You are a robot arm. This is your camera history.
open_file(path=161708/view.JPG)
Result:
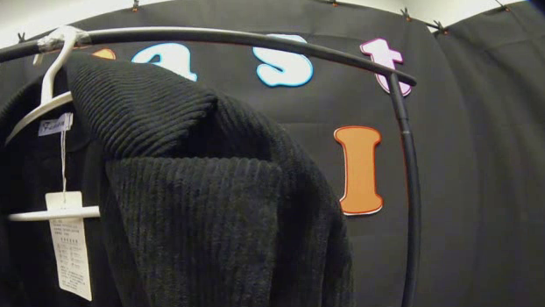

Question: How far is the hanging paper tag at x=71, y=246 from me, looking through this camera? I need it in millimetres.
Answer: 156

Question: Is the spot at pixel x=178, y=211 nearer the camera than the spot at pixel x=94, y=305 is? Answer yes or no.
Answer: yes

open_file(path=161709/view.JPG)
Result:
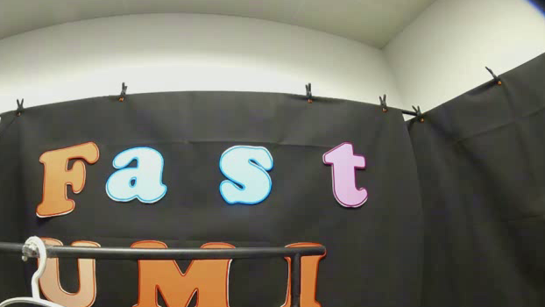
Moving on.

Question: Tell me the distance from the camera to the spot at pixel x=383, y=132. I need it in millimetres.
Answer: 1381

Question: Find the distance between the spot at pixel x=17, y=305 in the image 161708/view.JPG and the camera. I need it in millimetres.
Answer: 126

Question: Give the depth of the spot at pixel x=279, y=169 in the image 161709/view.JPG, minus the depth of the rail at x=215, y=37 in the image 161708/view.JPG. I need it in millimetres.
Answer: 854

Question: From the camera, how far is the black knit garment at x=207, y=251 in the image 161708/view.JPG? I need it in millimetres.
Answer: 83

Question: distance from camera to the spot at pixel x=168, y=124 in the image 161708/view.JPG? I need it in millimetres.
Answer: 109

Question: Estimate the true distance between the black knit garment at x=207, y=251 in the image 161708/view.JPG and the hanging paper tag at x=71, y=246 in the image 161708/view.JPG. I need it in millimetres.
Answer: 151

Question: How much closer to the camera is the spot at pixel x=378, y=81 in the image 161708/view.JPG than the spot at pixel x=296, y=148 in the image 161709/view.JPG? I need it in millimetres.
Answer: 175

